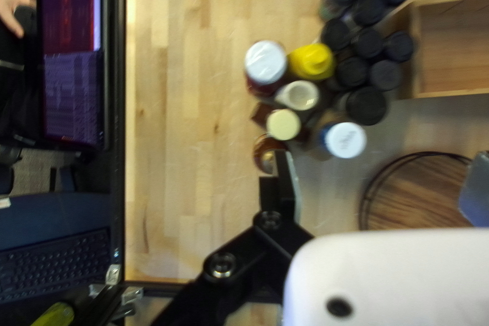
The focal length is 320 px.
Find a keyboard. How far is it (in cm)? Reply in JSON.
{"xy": [46, 267], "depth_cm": 79.8}
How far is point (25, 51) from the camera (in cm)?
77.7
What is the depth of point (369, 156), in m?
0.57
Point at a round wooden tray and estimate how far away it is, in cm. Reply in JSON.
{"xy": [412, 190], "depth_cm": 55.2}
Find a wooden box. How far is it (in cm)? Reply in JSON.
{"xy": [479, 36], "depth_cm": 53.8}
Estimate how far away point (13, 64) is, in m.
0.76
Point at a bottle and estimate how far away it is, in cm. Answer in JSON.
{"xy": [266, 58], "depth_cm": 40.8}
